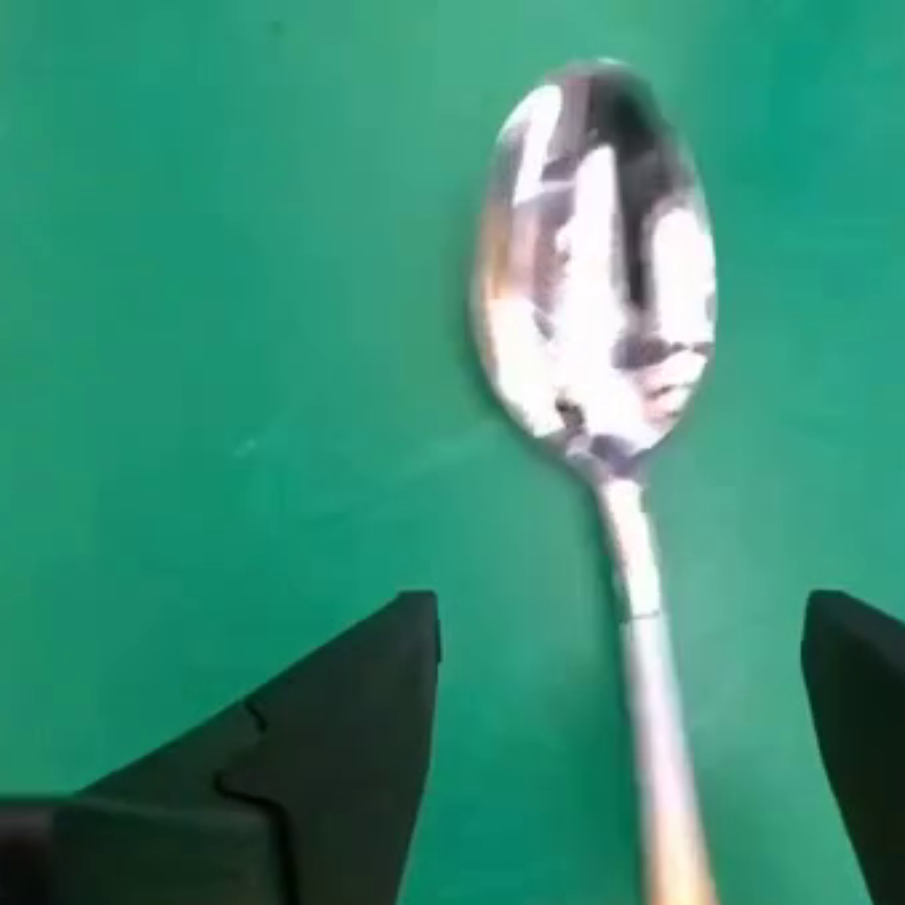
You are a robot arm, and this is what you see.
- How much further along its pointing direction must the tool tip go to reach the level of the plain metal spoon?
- 5.0 centimeters.
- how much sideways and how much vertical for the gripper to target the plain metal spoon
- Left by 0.0 centimeters, up by 4.4 centimeters.
